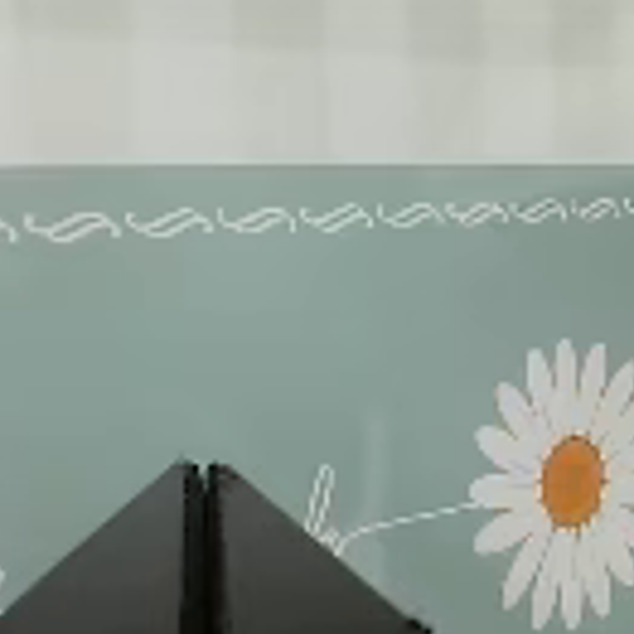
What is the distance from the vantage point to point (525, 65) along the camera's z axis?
0.465 m

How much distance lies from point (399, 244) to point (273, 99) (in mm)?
74

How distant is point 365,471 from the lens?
42.1cm

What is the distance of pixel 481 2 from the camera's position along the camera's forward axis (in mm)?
450

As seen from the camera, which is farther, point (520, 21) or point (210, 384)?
point (520, 21)

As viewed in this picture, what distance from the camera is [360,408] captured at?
16.48 inches

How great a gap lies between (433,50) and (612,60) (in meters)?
0.099

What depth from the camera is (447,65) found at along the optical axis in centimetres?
44.1

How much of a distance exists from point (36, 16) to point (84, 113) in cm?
3.2

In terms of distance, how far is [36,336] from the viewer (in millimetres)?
343

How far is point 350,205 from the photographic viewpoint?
415 mm

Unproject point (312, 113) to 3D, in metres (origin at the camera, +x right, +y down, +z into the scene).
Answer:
(-0.002, -0.070, 0.404)

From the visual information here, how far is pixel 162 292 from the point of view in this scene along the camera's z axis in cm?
36.9

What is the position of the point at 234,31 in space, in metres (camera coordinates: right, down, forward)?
(-0.027, -0.094, 0.384)

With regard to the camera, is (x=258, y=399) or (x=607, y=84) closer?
(x=258, y=399)

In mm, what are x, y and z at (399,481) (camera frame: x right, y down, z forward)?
(30, 60, 430)

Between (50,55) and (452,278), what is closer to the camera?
(50,55)

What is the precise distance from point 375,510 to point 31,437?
0.137 meters

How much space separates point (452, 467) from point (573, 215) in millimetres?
118

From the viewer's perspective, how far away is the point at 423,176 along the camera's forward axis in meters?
0.435

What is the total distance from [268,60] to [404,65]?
60mm
